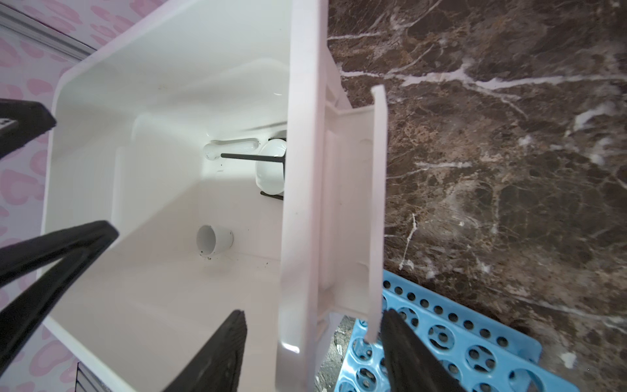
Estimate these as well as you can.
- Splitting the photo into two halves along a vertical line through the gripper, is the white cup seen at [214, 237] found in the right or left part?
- left
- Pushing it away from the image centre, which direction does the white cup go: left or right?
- left
